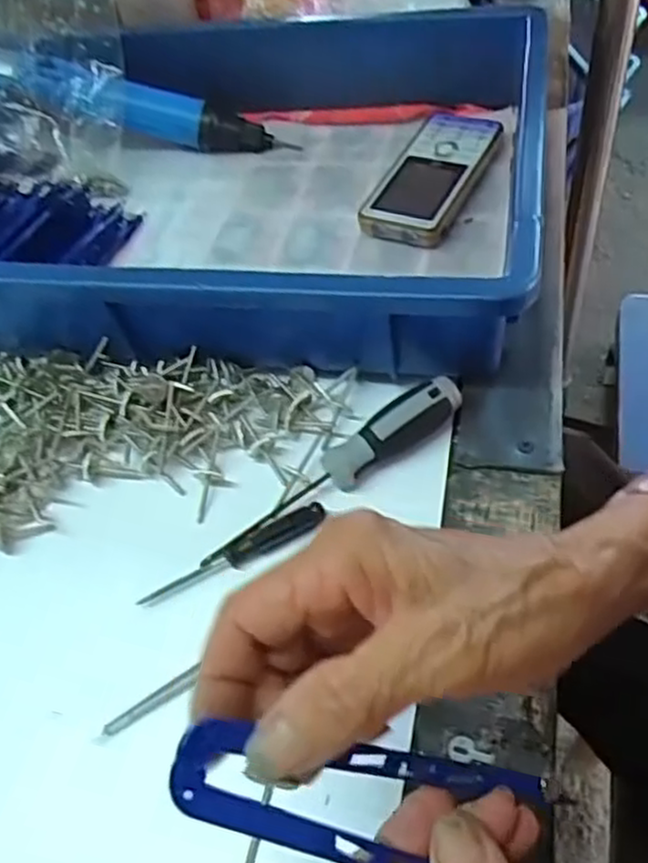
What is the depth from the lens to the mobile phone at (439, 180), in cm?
48.5
